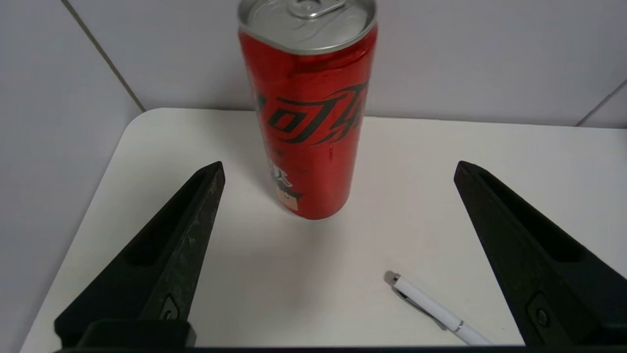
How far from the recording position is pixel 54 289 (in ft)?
0.717

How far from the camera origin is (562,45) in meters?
0.210

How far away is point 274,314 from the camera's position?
0.207 metres

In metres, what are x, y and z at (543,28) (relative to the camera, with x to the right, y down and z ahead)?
(0.152, -0.095, 0.203)

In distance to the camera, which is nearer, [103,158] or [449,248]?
[449,248]

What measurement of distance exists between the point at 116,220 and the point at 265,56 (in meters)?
0.200

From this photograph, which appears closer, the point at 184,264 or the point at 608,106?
the point at 184,264

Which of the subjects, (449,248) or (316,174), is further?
(449,248)

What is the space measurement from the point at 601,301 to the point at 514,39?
20.5 cm

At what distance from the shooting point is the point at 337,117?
0.139m

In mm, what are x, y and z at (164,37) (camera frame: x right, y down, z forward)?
(-110, -104, 238)

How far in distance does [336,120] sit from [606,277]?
101mm

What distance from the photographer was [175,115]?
29.9cm

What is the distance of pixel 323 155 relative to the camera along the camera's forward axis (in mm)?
161

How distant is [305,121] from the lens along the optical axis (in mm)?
138

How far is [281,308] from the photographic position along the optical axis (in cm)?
20.9

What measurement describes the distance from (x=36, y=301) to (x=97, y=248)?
0.153ft
